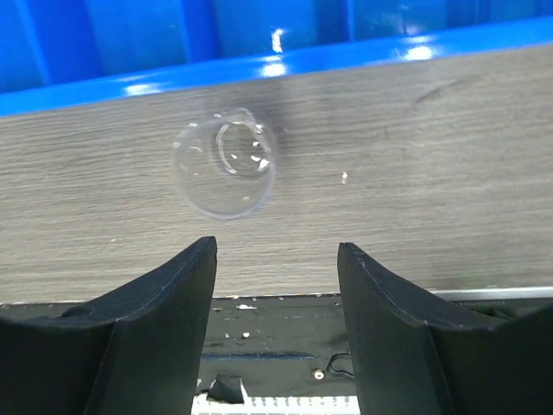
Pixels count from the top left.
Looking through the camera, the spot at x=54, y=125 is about 27 cm away.
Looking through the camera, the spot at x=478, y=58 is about 22 cm away.
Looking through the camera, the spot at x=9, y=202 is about 30 cm away.
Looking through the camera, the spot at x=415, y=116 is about 24 cm away.
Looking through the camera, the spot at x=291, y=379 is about 32 cm away.
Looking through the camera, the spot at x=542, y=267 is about 26 cm away.
